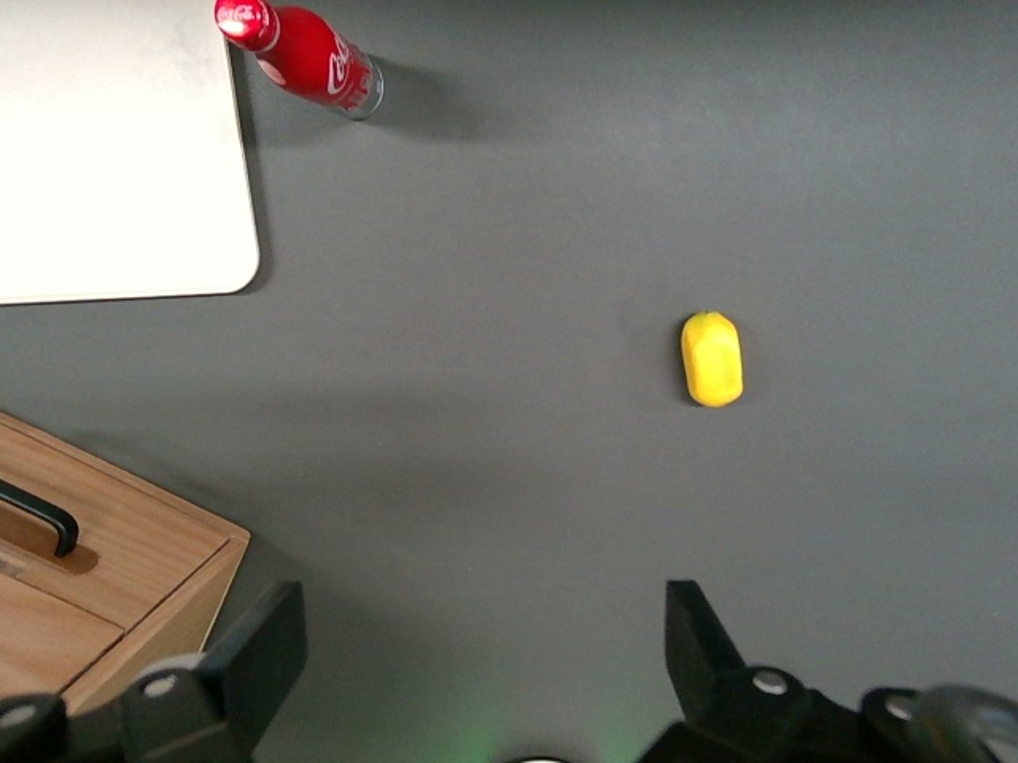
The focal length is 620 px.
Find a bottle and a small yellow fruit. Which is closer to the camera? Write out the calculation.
Bottle: pixel (309, 59), depth ≈ 37.7 cm
Small yellow fruit: pixel (711, 356), depth ≈ 49.7 cm
Depths: 37.7 < 49.7
Closer: bottle
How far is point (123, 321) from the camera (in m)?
0.562
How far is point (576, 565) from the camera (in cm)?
60.0
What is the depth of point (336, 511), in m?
0.599
